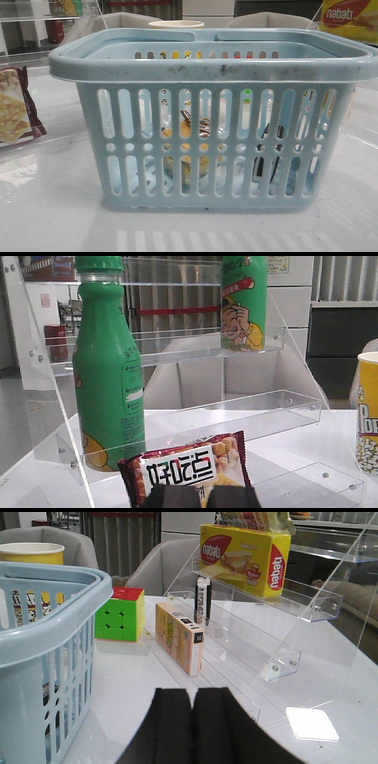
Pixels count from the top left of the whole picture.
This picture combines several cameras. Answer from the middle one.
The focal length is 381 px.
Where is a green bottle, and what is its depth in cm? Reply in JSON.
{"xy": [107, 372], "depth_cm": 35.2}
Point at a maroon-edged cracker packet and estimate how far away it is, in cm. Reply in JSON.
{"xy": [188, 471], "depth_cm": 37.3}
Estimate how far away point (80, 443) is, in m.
0.401
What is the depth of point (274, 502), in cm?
52.2
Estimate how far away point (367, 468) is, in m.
0.602
